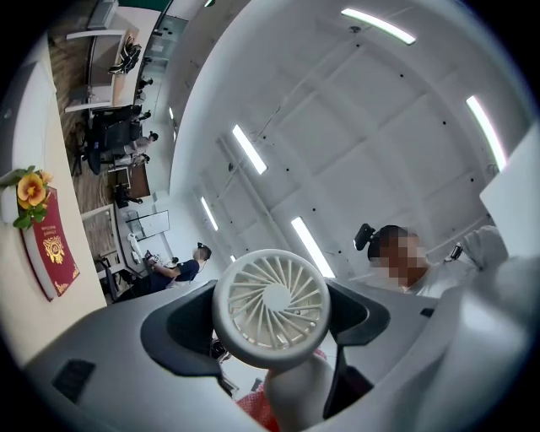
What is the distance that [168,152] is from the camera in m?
4.678

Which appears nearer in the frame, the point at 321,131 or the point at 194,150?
the point at 321,131

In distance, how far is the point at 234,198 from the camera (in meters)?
3.919

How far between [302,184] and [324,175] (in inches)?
20.44

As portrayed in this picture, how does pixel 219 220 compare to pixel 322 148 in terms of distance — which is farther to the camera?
pixel 219 220

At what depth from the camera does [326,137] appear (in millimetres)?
2201

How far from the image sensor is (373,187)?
1.961 metres

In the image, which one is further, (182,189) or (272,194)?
(182,189)

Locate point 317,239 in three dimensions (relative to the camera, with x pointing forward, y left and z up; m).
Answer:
(2.851, -1.120, -0.473)

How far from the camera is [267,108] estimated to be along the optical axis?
8.431ft

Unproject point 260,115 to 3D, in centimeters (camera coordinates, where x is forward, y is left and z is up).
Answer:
(272.0, 23.3, 263.7)

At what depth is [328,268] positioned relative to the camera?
6.244 feet

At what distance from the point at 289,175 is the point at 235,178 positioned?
155.2 cm

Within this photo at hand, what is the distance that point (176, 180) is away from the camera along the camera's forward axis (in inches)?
154.88

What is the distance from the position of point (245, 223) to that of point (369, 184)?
3.350 metres

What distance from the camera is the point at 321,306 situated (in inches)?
2.81

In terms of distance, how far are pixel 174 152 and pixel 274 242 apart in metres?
3.849

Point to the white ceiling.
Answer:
[380, 110]
